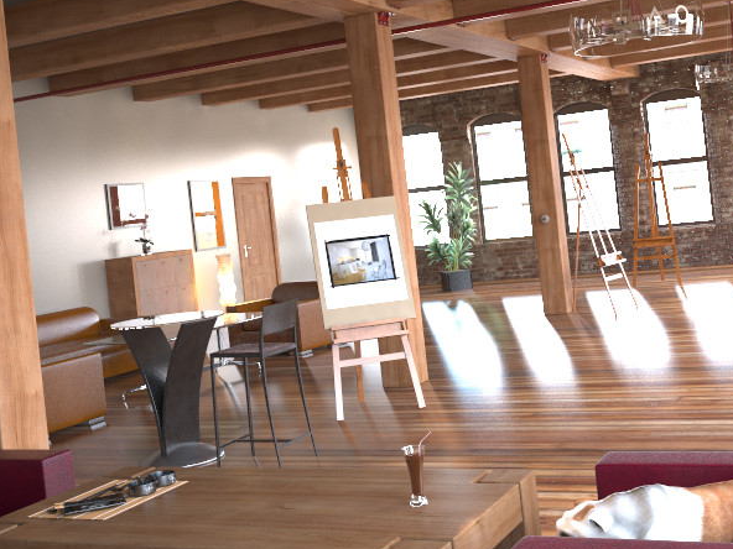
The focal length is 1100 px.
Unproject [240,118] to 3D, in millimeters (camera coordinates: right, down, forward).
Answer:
(-1815, -2265, 15782)

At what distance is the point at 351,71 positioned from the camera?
898 centimetres

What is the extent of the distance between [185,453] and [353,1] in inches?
142

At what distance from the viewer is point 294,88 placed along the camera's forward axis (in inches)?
561

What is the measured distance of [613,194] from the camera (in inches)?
690

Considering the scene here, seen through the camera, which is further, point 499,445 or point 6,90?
point 499,445

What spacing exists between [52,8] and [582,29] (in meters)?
4.28

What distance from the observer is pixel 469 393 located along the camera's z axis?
27.7 feet

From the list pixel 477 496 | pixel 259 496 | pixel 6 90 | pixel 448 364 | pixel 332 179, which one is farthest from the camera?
pixel 332 179

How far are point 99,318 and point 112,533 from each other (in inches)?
358

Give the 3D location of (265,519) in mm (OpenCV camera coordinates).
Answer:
(-317, 771, 3530)

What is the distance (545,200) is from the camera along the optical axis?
12900 mm

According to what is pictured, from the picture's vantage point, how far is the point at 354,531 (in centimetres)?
330

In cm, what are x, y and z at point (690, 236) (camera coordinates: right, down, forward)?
(503, -59, 1691)

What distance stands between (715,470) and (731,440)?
2.88 m

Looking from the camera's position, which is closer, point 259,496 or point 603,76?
point 259,496

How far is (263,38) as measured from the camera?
36.1ft

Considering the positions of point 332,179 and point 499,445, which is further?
point 332,179

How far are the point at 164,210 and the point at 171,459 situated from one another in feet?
24.5

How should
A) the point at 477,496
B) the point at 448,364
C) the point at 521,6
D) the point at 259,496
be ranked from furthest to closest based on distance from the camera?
1. the point at 448,364
2. the point at 521,6
3. the point at 259,496
4. the point at 477,496

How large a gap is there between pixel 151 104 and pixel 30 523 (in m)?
10.7

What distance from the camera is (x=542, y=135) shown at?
505 inches

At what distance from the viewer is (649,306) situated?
12.8m
